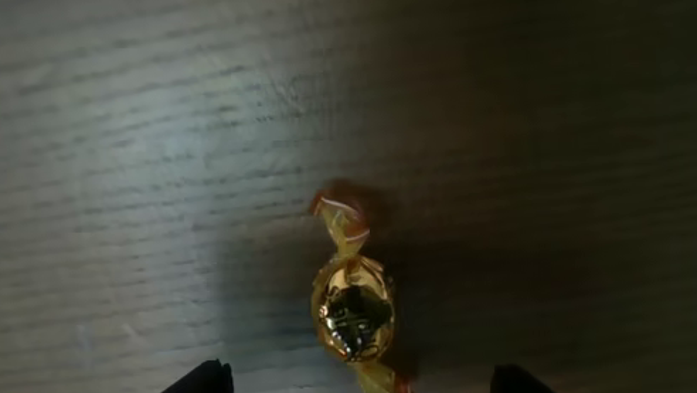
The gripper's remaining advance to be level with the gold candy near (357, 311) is 0.7 cm.
